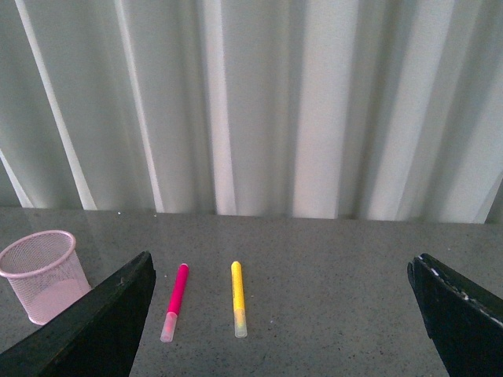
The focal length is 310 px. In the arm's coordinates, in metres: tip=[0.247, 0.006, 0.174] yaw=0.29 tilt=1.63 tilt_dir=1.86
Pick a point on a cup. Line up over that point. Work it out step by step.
Cup: at (44, 275)
Spot straight below the gripper: below the image
Gap right in the image ≈ -0.263 m
Gap up in the image ≈ 0.209 m
Image right, in the arm's axes = (cos(yaw), sin(yaw)) = (cos(0.29), sin(0.29)) = (0.958, 0.286)
Image up, in the arm's axes = (-sin(yaw), cos(yaw)) = (-0.286, 0.958)
Move = gap right × image right + gap up × image up = -0.263 × (0.958, 0.286) + 0.209 × (-0.286, 0.958) = (-0.312, 0.125) m
Target = tip + move = (0.247, 0.006) + (-0.312, 0.125) = (-0.065, 0.131) m
Distance to move = √((-0.312)² + 0.125²) = 0.336 m
Already lined up (within 0.02 m)? 0.336 ≥ 0.02, so no
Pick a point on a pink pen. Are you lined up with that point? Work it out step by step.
Pink pen: at (174, 300)
Spot straight below the gripper: below the image
Gap right in the image ≈ -0.125 m
Gap up in the image ≈ 0.247 m
Image right, in the arm's axes = (cos(yaw), sin(yaw)) = (cos(0.29), sin(0.29)) = (0.958, 0.286)
Image up, in the arm's axes = (-sin(yaw), cos(yaw)) = (-0.286, 0.958)
Move = gap right × image right + gap up × image up = -0.125 × (0.958, 0.286) + 0.247 × (-0.286, 0.958) = (-0.190, 0.201) m
Target = tip + move = (0.247, 0.006) + (-0.190, 0.201) = (0.057, 0.207) m
Distance to move = √((-0.190)² + 0.201²) = 0.277 m
Lined up (within 0.02 m)? 0.277 ≥ 0.02, so no
